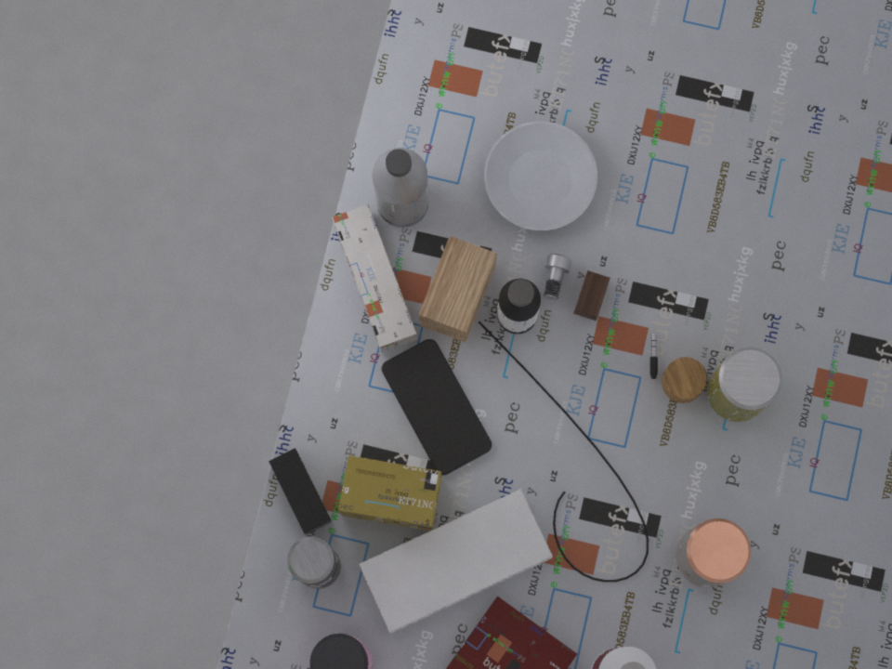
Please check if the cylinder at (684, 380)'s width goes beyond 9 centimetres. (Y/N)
N
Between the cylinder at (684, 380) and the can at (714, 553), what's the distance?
In the real scene, the cylinder at (684, 380) and the can at (714, 553) are separated by 23 centimetres, point to point.
